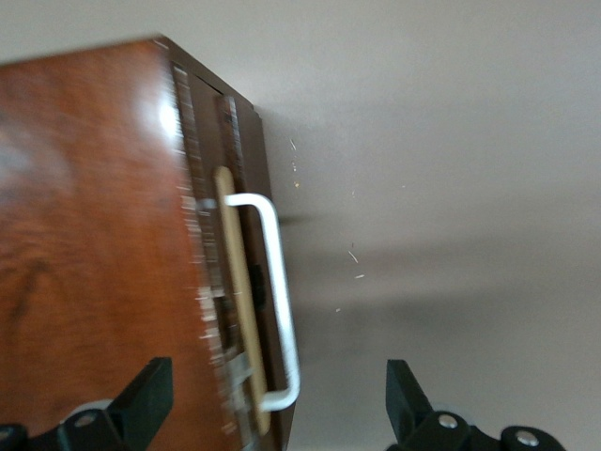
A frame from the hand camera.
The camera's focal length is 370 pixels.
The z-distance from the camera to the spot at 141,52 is 19.2 cm.
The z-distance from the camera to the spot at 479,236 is 39.5 cm.
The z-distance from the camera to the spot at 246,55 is 38.9 cm.
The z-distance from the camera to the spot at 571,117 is 36.8 cm.
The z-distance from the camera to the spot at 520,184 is 38.3 cm.
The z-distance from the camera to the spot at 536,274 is 39.5 cm.
